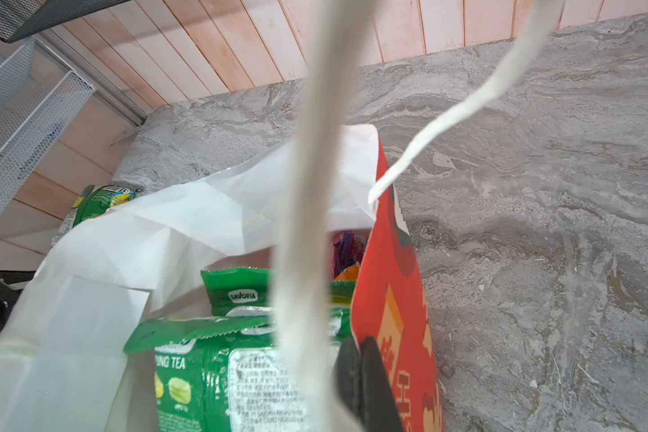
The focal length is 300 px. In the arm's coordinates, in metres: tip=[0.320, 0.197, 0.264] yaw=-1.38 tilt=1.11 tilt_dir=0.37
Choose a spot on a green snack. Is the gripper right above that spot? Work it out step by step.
Green snack: pixel (238, 289)
Where the gripper would land: (439, 389)
Gap right in the picture ≈ -0.105 m
Gap up in the picture ≈ 0.048 m
Picture right, in the arm's axes = (cos(yaw), sin(yaw)) = (cos(-1.38), sin(-1.38)) = (0.190, -0.982)
Picture up, in the arm's axes = (-sin(yaw), cos(yaw)) = (0.982, 0.190)
Move = gap right × picture right + gap up × picture up = -0.105 × (0.190, -0.982) + 0.048 × (0.982, 0.190) = (0.027, 0.112) m
Target = tip + move = (0.320, 0.197) + (0.027, 0.112) = (0.347, 0.309) m
Distance to move = √(0.027² + 0.112²) = 0.115 m
Lined up (within 0.02 m)? 0.115 ≥ 0.02, so no
